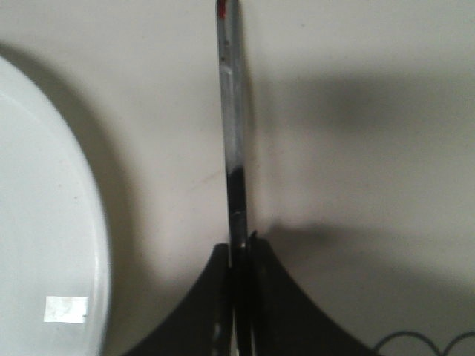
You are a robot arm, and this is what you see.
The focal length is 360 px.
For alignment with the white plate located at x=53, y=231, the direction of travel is left.
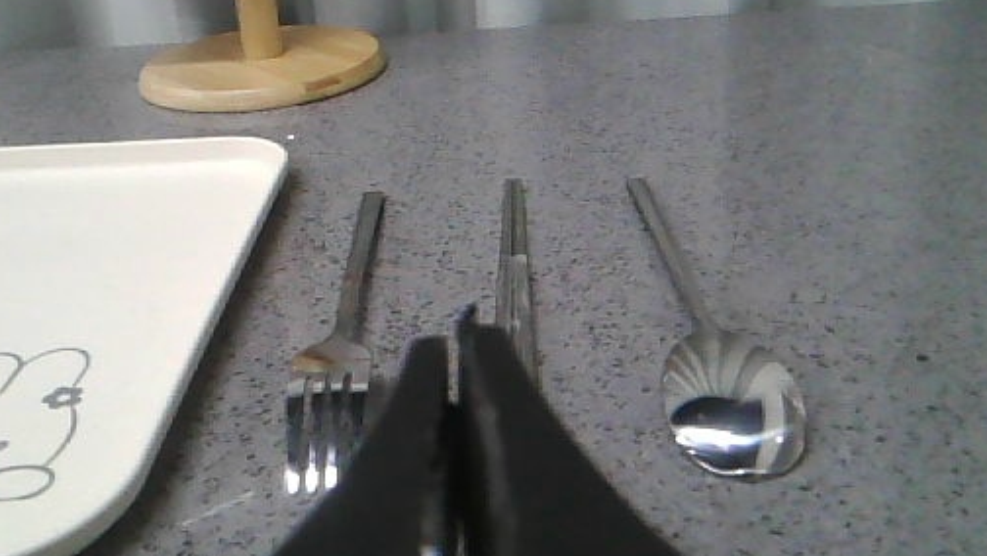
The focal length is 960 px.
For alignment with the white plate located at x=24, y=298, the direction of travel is left.
